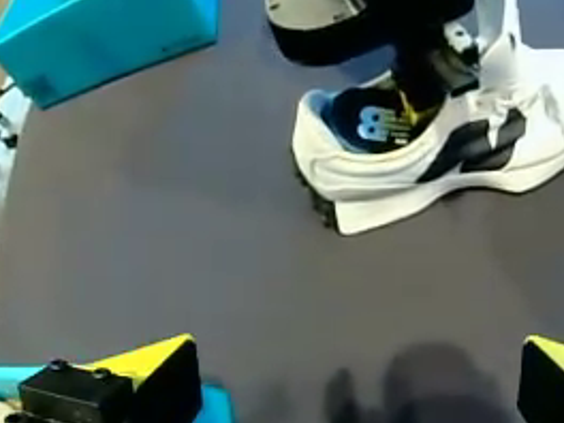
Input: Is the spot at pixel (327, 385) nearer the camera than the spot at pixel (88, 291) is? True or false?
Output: true
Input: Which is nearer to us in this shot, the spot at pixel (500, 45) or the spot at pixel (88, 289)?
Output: the spot at pixel (500, 45)
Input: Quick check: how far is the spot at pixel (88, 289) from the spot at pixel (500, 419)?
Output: 0.398 metres
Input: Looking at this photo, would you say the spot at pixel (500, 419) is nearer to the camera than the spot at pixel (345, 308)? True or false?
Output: true
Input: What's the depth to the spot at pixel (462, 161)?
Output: 0.317 metres
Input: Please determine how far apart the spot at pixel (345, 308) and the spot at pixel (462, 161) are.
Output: 0.148 metres
